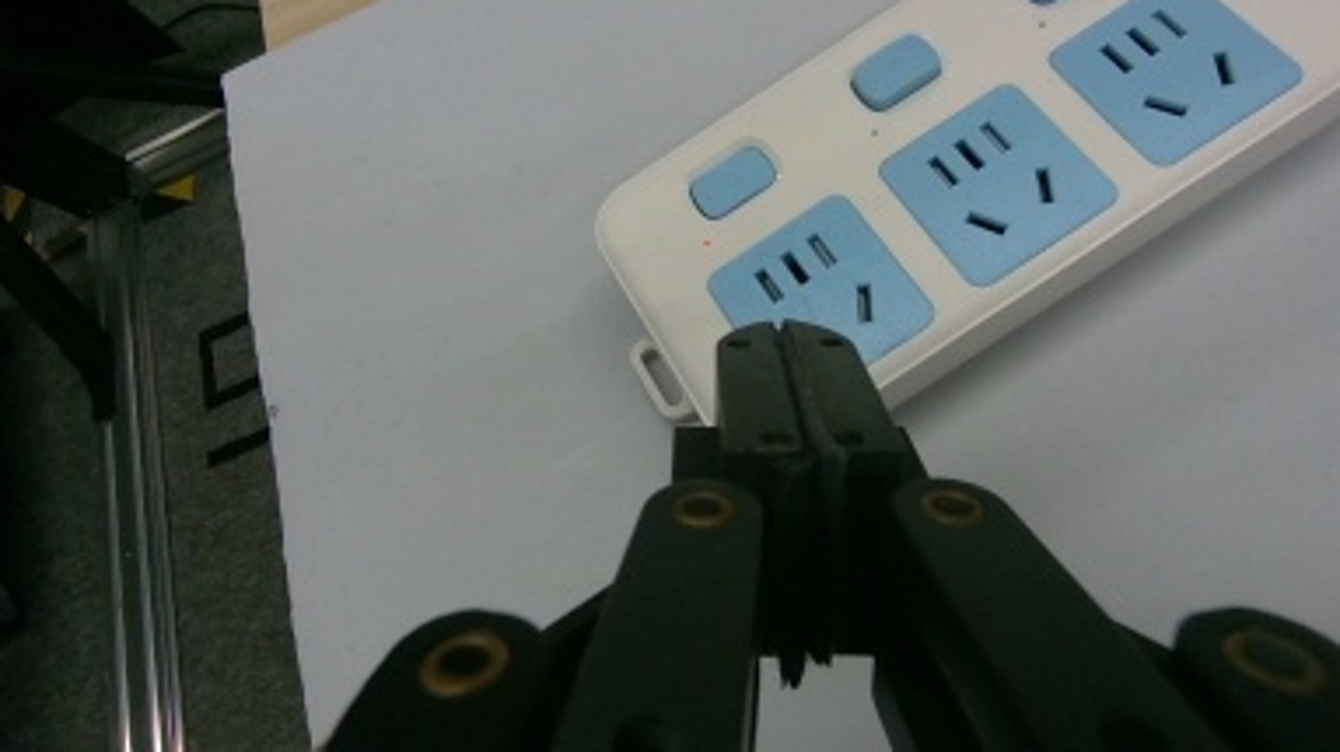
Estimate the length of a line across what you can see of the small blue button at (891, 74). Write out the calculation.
Real size ≈ 1.9 cm
Endpoints: (857, 96), (931, 49)
Size in the image = √((931 - 857)² + (96 - 49)²) = 88 px
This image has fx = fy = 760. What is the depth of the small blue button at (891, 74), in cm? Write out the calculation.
Depth = focal length · real size / size in the image = 760 · 1.9 / 88 = 16.4 cm
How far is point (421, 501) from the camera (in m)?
0.19
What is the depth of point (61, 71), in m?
1.02
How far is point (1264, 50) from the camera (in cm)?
14.7
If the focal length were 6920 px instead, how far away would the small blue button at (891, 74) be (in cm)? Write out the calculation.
Depth = focal length · real size / size in the image = 6920 · 1.9 / 88 = 149.4 cm
